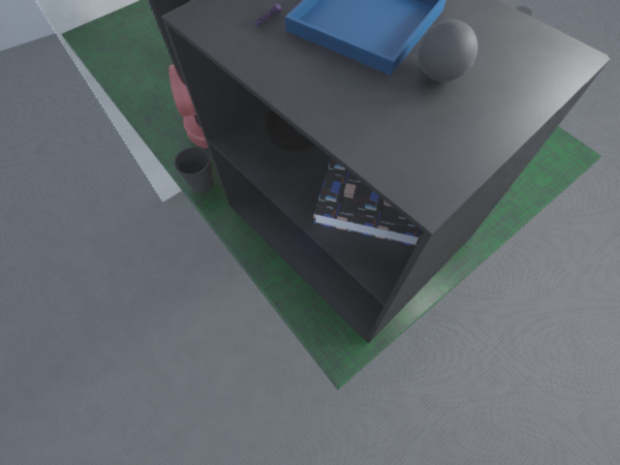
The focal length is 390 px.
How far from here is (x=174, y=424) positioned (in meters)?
1.459

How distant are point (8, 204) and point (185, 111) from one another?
161.9cm

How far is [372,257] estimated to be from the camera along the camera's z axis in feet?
1.823

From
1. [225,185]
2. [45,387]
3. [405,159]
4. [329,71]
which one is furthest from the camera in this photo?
[45,387]

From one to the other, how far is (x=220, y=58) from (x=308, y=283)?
1.474ft

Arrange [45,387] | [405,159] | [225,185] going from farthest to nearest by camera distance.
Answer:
[45,387], [225,185], [405,159]

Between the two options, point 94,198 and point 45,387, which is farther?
point 94,198

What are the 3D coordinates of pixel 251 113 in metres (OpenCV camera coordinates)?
(-0.102, -0.206, 0.684)

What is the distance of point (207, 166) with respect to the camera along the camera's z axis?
2.635 feet

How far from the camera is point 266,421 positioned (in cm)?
146.2

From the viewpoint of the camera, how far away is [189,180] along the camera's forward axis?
817mm

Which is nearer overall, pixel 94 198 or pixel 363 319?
pixel 363 319

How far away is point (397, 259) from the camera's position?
0.554 metres

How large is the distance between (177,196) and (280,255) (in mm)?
1302

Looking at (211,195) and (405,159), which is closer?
(405,159)

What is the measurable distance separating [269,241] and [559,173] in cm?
66.8

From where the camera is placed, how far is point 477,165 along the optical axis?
1.202ft

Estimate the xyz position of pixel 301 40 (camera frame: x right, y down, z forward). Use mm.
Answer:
(-9, -220, 451)

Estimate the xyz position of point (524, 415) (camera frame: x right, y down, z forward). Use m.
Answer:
(0.800, 0.681, 1.466)

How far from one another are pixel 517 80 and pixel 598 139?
213.9 cm

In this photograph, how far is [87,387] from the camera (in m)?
1.521

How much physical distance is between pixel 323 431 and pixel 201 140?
44.34 inches

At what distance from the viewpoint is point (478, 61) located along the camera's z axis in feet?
1.417
